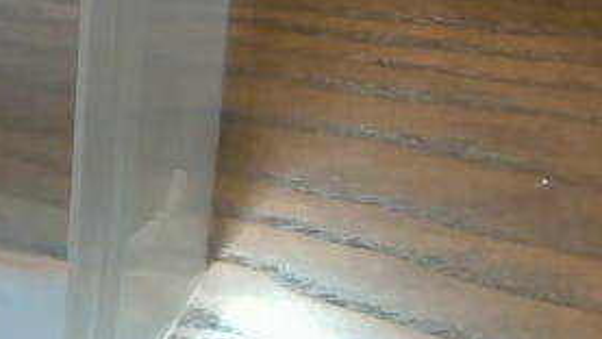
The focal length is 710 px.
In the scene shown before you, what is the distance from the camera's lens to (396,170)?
0.191 meters

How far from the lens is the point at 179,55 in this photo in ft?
0.581

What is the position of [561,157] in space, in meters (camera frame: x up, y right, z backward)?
(0.003, 0.067, -0.183)

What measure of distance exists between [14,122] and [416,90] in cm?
11.8

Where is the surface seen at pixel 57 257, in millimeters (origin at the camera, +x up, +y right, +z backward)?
(-26, -73, -213)

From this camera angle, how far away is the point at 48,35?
20.1 cm

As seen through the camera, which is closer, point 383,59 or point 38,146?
point 383,59

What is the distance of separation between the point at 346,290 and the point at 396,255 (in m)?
0.017

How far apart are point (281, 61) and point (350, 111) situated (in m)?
0.023

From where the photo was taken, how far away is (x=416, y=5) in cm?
18.2

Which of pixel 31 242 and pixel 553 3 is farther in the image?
pixel 31 242

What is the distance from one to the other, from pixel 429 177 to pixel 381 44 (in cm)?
3.8

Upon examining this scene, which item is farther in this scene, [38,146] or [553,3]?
[38,146]

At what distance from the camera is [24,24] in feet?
0.660

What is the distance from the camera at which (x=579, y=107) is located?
0.180 metres

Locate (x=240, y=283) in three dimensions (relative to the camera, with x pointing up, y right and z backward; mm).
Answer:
(-32, -17, -204)

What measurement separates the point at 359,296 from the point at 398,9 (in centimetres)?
7.9

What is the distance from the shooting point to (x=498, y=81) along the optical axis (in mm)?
183

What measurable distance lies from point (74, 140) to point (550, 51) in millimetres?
133

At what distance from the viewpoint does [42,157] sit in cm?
20.8

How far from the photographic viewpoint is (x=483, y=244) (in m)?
0.191
